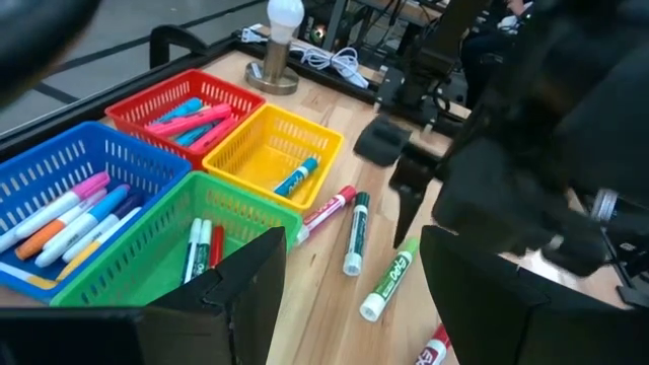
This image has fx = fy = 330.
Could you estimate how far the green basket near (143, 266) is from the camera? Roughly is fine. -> Estimated at 11 inches.
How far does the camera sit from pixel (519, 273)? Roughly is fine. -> Roughly 3 inches.
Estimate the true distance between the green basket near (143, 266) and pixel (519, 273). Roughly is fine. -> It's about 11 inches.
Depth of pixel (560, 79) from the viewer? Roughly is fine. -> 5 inches or so.
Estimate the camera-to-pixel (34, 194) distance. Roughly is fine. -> The depth is 11 inches.
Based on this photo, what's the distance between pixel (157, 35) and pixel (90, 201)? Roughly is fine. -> About 15 inches, straight-line.
